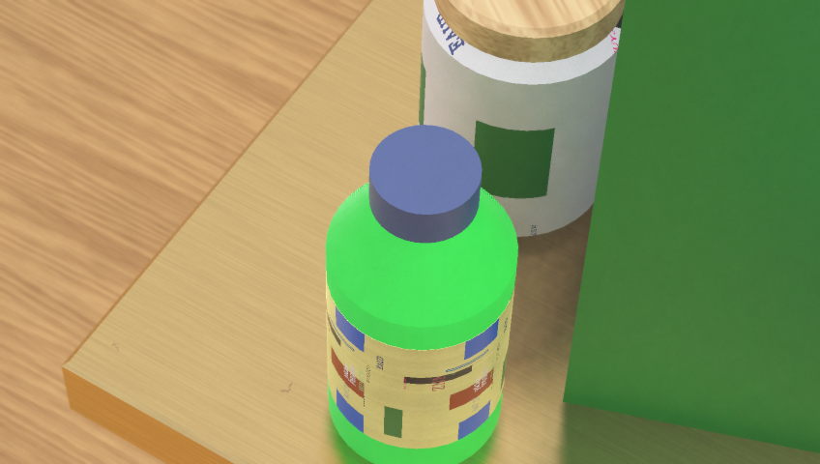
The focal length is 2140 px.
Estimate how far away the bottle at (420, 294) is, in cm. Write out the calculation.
Physical size ≈ 5.3 cm
Edges: (326, 294), (513, 294)
Size in pixels = 513 - 326 = 187 px
Depth = focal length · physical size / size in pixels = 2140 · 5.3 / 187 = 60.7 cm
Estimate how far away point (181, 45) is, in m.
1.938
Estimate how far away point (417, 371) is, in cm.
60.2
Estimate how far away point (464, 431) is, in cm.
63.7
